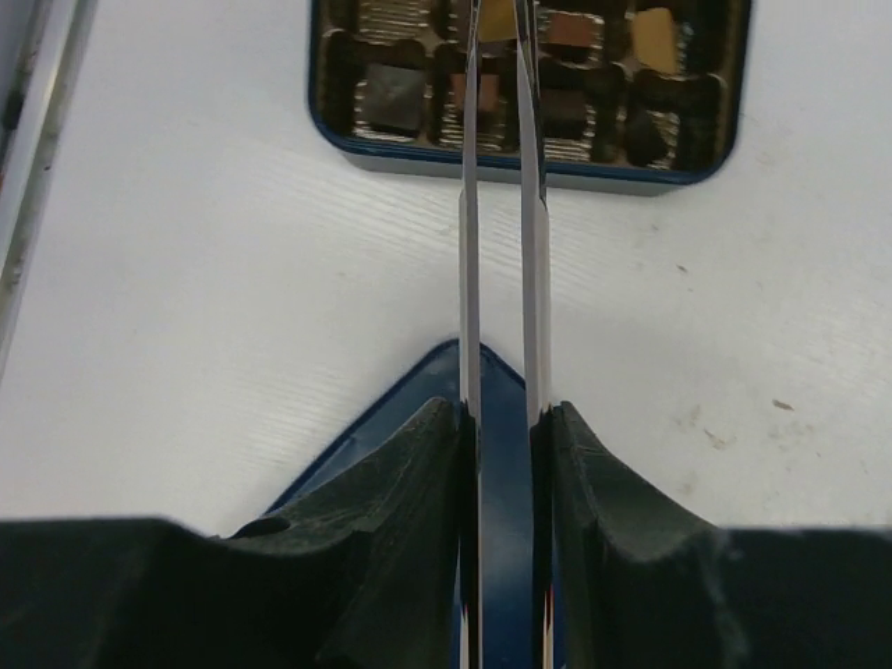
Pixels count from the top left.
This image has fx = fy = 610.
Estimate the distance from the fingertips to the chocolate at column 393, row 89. 18.8 cm.
